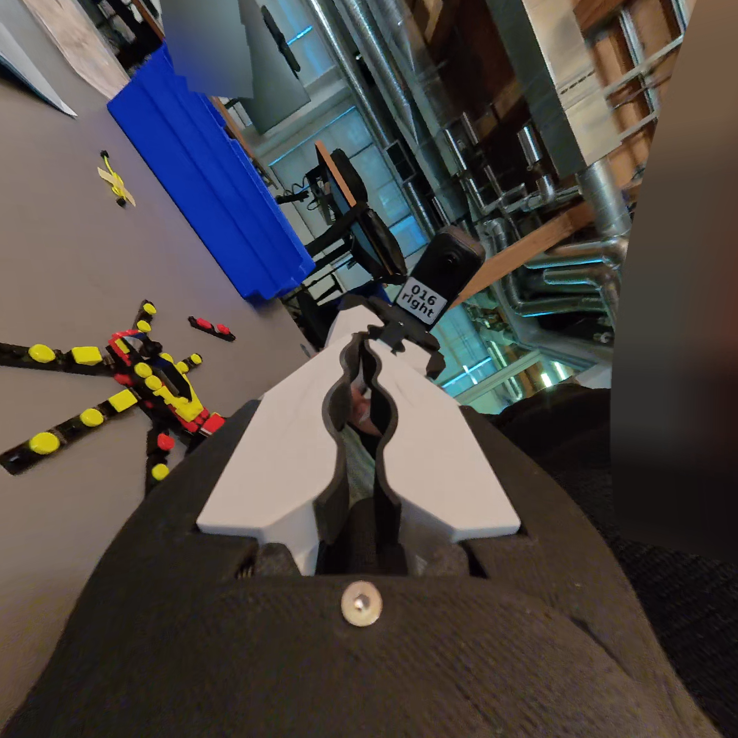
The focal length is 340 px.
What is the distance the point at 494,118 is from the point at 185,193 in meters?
4.524

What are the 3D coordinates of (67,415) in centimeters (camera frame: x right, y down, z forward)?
(-13.1, 2.1, 14.7)

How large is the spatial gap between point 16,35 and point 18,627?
473 millimetres

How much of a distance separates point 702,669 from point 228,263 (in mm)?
531

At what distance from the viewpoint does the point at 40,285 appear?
175 mm

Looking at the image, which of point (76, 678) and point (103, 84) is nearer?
point (76, 678)

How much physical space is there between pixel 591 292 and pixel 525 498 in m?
3.783

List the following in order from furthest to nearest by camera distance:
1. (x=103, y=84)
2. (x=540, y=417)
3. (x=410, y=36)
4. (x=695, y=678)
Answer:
(x=410, y=36) → (x=103, y=84) → (x=540, y=417) → (x=695, y=678)

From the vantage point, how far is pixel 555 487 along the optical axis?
0.236ft

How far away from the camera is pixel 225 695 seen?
0.041 metres

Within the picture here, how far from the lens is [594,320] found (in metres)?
3.610

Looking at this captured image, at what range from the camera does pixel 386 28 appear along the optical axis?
4063mm

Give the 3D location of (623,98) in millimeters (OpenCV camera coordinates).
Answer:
(1960, -2068, 2645)

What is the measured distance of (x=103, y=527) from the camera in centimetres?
13.5

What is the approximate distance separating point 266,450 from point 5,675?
0.320 ft

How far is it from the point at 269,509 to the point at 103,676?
3.0cm

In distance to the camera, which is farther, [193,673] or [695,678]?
[695,678]

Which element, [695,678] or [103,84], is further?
[103,84]

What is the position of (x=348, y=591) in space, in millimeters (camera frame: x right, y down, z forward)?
(-3, 34, 51)

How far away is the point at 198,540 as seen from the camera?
6.2 centimetres

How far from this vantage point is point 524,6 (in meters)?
2.064

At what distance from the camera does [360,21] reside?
4410mm

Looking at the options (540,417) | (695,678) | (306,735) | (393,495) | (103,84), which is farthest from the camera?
(103,84)
